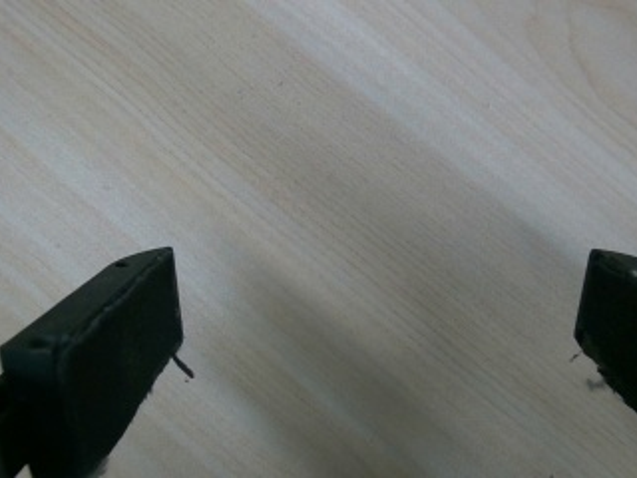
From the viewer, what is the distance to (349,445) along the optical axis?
125 mm

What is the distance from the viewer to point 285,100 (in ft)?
0.455

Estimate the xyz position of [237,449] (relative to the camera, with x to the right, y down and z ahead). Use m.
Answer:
(-0.023, 0.061, 0.126)

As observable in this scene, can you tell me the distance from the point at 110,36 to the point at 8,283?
0.084 meters

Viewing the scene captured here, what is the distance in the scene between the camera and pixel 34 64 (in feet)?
0.467

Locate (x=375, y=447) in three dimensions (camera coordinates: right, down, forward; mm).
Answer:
(17, 61, 125)

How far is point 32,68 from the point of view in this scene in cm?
14.2

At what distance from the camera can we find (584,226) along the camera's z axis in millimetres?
131

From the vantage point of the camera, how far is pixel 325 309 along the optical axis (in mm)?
130

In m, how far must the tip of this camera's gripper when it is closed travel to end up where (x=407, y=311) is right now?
0.027

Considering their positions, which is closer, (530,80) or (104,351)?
(104,351)

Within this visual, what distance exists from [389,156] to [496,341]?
65 mm

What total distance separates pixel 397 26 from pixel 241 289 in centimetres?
9.8

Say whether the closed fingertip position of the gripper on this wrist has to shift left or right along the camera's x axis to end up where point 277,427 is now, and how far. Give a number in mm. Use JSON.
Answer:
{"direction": "left", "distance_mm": 26}

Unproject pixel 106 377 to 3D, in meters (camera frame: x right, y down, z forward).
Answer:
(-0.032, 0.021, 0.067)

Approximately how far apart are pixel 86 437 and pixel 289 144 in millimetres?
97

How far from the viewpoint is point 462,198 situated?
0.133 meters

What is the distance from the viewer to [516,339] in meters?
0.127

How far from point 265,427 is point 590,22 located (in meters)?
0.166

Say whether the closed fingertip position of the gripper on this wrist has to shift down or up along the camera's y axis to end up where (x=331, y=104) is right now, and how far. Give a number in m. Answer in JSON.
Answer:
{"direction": "up", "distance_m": 0.049}

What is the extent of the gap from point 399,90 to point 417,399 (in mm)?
96

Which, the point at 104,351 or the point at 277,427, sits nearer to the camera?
the point at 104,351

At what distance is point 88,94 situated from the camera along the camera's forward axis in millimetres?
141

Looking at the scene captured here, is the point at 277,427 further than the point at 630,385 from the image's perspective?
Yes

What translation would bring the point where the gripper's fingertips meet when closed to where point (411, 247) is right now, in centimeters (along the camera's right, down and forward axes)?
(1.4, -0.4, 2.0)
